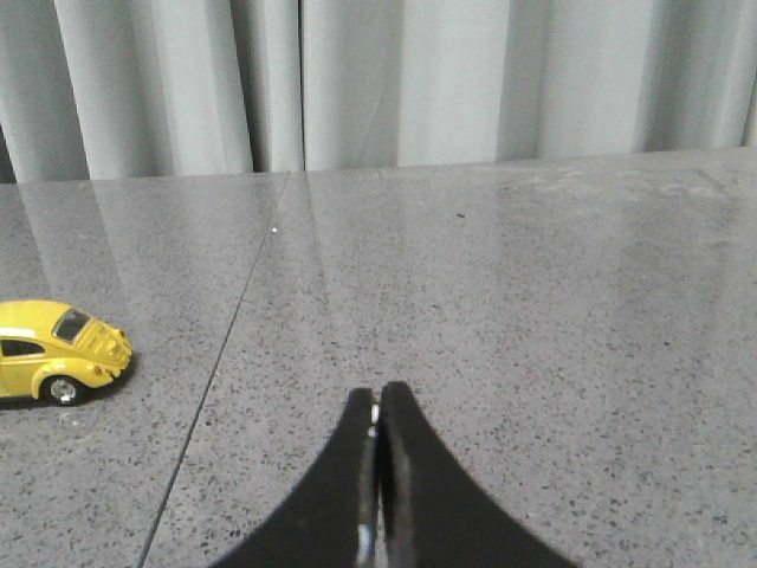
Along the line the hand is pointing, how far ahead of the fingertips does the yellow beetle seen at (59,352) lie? The forward offset of the yellow beetle seen at (59,352) from the gripper's fingertips along the gripper's pointing direction is 14.4 centimeters.
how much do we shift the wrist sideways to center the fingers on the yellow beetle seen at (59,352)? The side-to-side move that centers the gripper on the yellow beetle seen at (59,352) is 15.1 centimeters to the left.
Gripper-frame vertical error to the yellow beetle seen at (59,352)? In the tool frame, the vertical correction needed to align with the yellow beetle seen at (59,352) is 6.1 centimeters down.
